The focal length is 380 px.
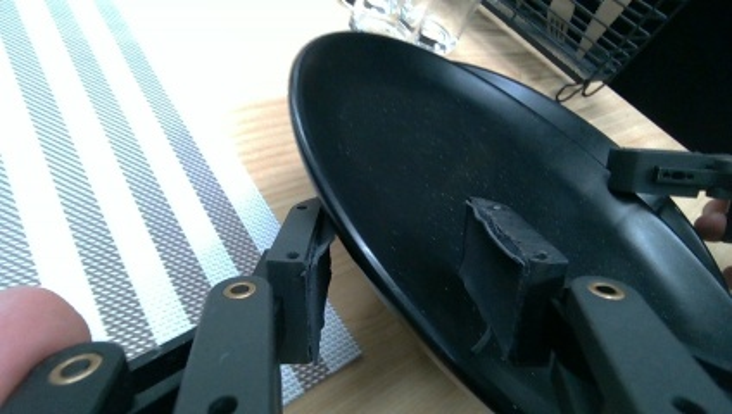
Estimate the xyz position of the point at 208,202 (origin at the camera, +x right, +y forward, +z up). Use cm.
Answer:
(-6.8, 16.1, 0.2)

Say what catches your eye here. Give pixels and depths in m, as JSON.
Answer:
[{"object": "top plate", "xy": [432, 156], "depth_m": 0.178}]

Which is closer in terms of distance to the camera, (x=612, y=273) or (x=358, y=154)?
(x=358, y=154)

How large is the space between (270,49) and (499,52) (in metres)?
0.259

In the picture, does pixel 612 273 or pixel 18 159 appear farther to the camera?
pixel 612 273

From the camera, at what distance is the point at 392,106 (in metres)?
0.180

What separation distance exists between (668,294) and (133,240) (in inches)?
9.42

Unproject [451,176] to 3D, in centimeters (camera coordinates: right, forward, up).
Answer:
(4.1, 17.7, 1.4)

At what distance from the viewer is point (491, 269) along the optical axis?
0.278 feet

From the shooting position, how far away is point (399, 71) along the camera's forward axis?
0.191 meters

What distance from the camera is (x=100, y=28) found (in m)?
0.205

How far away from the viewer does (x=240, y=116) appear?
0.201 meters

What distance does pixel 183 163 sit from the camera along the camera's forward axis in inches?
6.65

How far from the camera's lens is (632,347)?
2.03 inches

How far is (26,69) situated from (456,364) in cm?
22.0

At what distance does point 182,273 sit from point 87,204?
4.6 centimetres

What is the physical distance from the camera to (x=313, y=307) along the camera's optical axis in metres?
0.080
